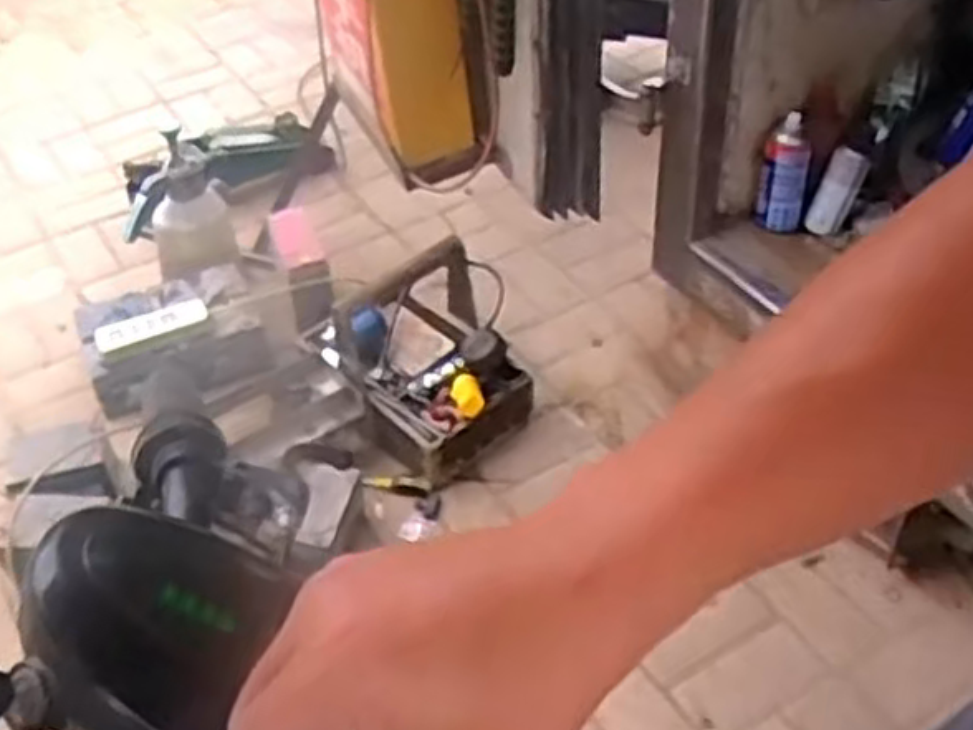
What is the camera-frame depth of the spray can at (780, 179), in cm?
152.9
